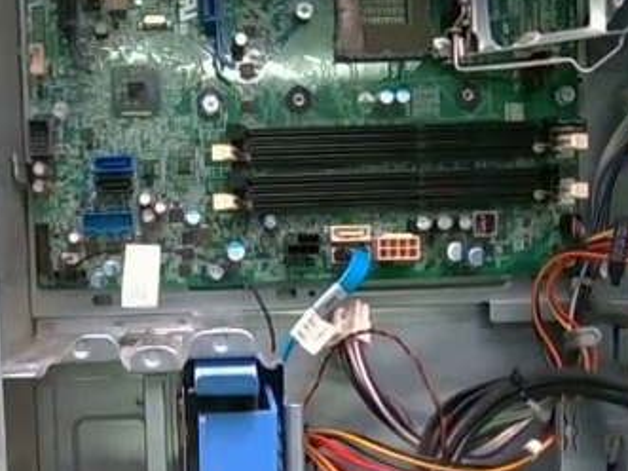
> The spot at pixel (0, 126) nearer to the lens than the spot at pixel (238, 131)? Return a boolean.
True
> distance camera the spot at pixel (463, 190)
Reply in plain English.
That's 34.4 cm.
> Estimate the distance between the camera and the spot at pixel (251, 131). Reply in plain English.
That's 33.0 cm.
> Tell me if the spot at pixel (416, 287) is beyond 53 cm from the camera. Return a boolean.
False
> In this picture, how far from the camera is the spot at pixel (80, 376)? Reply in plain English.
It's 33.2 cm away.
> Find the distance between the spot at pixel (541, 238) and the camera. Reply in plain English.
It's 35.6 cm away.
